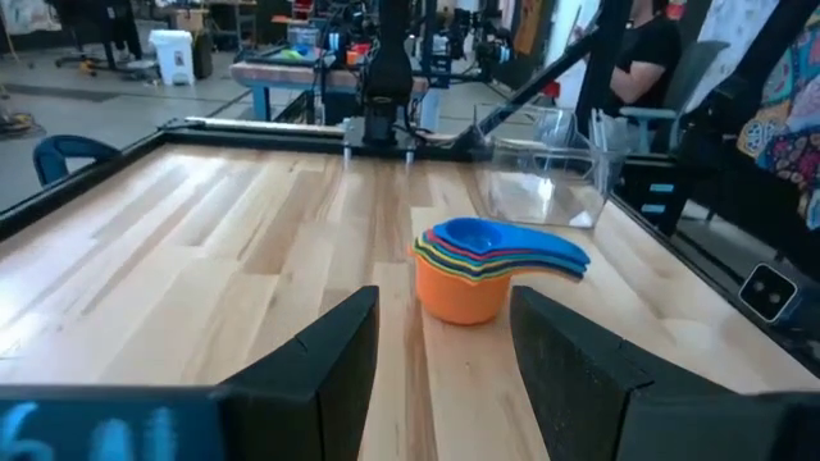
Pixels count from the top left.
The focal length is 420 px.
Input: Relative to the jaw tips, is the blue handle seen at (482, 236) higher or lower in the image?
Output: higher
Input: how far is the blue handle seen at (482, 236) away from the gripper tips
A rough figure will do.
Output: 26 cm
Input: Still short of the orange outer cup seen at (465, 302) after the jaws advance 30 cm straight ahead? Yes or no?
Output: no
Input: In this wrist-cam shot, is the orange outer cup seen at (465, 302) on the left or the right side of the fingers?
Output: right
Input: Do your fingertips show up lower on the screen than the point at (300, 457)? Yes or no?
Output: no
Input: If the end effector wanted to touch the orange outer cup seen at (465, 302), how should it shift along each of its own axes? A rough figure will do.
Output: 3 cm right; 11 cm down; 21 cm forward
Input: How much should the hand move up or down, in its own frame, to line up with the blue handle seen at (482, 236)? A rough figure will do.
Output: 7 cm down
